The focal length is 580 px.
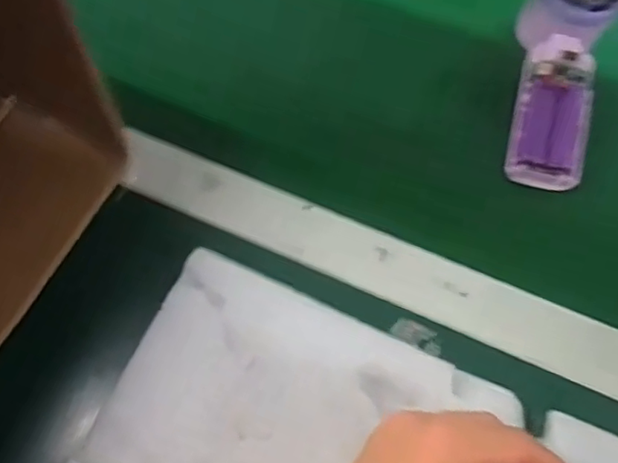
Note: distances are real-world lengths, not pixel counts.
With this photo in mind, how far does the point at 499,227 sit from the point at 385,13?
0.244 metres

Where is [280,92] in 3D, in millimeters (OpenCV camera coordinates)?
(-31, -138, 581)

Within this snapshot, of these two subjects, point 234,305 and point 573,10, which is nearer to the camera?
point 234,305

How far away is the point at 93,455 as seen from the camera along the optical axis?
306 millimetres

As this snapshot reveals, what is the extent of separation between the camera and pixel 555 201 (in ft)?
1.983

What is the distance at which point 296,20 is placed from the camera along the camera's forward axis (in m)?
0.568

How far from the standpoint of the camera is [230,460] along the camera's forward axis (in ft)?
1.044

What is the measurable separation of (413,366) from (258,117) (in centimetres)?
31.8

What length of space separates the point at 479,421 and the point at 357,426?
0.240ft

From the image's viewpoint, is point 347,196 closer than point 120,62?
No

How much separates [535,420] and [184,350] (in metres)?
0.204

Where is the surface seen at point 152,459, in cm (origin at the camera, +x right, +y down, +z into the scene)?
(-8.7, 12.7, 31.2)

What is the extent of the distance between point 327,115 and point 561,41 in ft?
0.762

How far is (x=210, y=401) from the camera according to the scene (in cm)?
32.8

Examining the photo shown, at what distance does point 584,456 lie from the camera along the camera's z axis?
0.327 meters

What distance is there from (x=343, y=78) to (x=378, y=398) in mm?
366

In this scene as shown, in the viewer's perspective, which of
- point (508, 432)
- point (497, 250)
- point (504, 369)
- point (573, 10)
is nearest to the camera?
point (508, 432)

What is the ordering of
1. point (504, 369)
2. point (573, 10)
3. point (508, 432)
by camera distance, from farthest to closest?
point (573, 10), point (504, 369), point (508, 432)

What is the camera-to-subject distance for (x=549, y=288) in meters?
0.603

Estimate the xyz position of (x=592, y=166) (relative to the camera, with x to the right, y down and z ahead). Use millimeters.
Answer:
(264, -61, 590)

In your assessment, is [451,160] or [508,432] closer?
[508,432]

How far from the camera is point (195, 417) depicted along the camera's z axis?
324 millimetres

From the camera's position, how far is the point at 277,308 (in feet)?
1.151
